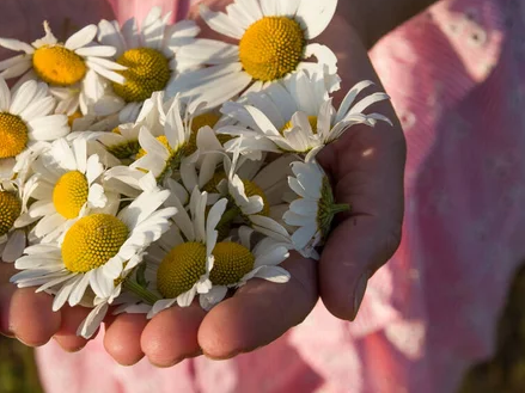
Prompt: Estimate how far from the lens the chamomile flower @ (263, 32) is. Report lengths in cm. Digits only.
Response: 35.5

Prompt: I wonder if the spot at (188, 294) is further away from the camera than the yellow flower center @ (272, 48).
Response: No.

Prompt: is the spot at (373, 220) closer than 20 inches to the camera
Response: Yes.

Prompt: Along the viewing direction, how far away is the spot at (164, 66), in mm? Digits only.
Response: 361

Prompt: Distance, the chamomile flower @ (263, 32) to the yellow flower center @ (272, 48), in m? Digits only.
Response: 0.006

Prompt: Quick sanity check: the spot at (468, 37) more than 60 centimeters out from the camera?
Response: No.

